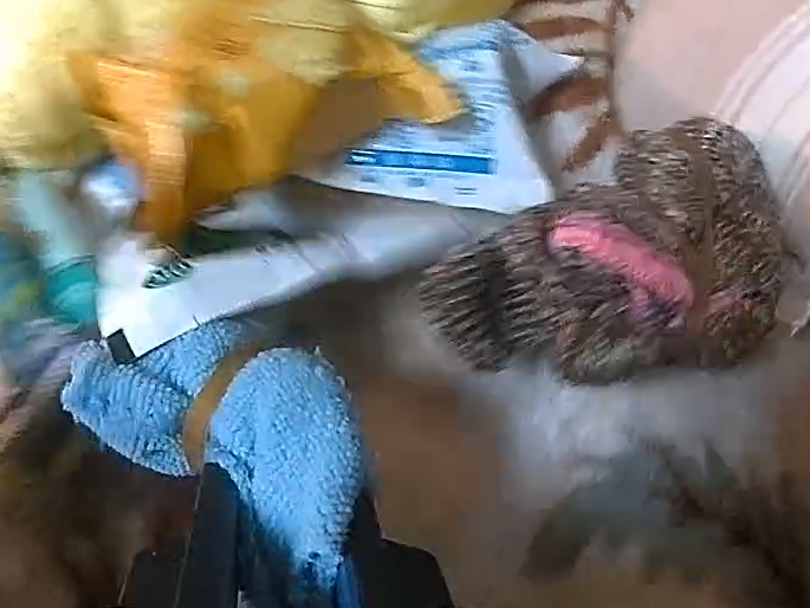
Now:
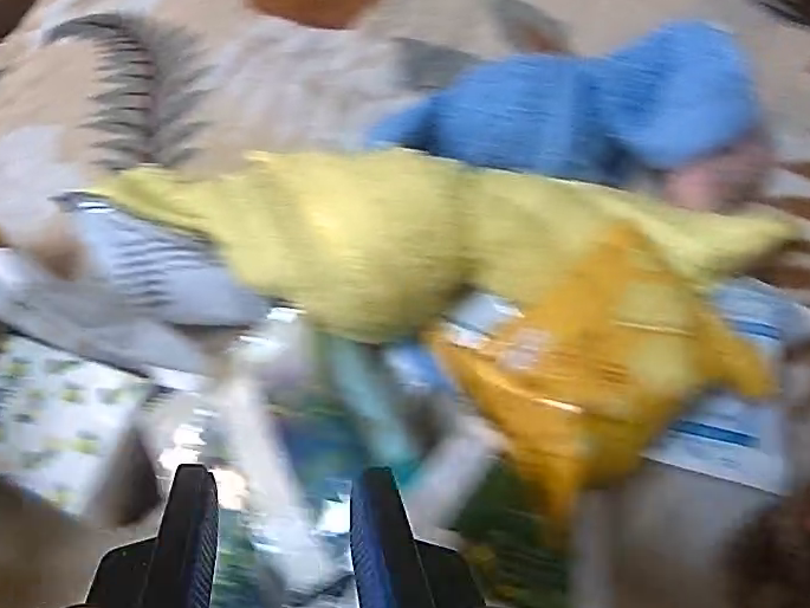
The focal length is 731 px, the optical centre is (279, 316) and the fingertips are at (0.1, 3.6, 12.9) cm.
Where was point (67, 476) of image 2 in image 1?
out of view
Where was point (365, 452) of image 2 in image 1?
[35, 266]
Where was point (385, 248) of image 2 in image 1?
[26, 54]
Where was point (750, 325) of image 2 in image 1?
[460, 55]
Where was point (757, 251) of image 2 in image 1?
out of view
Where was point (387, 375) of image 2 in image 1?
[84, 200]
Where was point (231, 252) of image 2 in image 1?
out of view
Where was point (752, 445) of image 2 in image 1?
[488, 170]
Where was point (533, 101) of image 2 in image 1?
out of view
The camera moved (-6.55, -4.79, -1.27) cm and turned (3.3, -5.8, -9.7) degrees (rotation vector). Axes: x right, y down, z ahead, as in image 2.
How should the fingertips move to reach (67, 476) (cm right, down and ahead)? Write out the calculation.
In image 1: out of view, so can't triangulate
Depth by eye ≈ 22.8 cm
Right of the camera ≈ -6.9 cm
Down from the camera ≈ 5.2 cm
Offset = (right, down, depth) - fingertips = (-6.9, 5.2, 22.8) - (0.1, 3.6, 12.9) = (-7.0, 1.6, 9.9) cm
Between the fingers? no
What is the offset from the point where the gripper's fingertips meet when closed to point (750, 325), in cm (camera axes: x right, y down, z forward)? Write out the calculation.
In image 1: (460, 55)
Lens distortion: too large to triangulate
Depth by eye ≈ 18.2 cm
Right of the camera ≈ 13.8 cm
Down from the camera ≈ 0.3 cm
Offset = (right, down, depth) - fingertips = (13.8, 0.3, 18.2) - (0.1, 3.6, 12.9) = (13.7, -3.3, 5.3) cm
Between the fingers? no
